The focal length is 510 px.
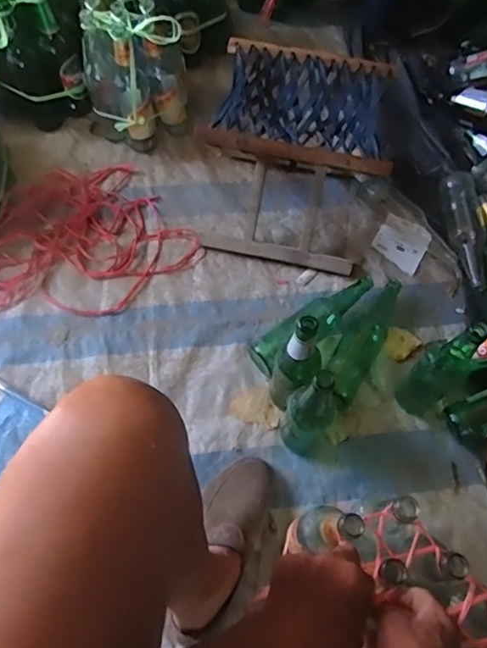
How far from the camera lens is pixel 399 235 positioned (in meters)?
1.089

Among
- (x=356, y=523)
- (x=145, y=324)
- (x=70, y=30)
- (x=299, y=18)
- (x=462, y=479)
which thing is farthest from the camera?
(x=299, y=18)

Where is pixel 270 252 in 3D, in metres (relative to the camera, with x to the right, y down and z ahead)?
(0.054, -0.145, 1.025)

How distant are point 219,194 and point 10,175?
18.28 inches

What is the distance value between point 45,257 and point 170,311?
0.283m

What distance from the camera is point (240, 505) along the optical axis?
2.566 ft

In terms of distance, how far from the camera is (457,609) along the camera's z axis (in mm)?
543

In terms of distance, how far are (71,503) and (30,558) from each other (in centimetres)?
3.9

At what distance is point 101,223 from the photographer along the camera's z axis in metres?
1.065

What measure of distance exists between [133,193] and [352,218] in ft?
1.581

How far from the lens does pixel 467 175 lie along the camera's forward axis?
1128 mm

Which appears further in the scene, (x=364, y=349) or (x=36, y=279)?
(x=36, y=279)

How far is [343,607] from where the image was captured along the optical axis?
0.445m

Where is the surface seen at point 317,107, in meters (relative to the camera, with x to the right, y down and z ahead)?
(0.131, -0.382, 0.896)

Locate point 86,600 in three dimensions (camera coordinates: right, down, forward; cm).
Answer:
(-10.1, 17.8, 33.4)

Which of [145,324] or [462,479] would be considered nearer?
[462,479]

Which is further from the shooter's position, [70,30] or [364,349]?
[70,30]

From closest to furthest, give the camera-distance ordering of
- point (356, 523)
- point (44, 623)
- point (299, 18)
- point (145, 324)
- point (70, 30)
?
point (44, 623), point (356, 523), point (145, 324), point (70, 30), point (299, 18)

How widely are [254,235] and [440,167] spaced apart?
19.00 inches

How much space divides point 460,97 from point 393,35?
0.382 meters

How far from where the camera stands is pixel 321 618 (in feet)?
1.405

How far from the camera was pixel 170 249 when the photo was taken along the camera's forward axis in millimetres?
1049

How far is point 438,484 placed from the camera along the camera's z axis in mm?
851
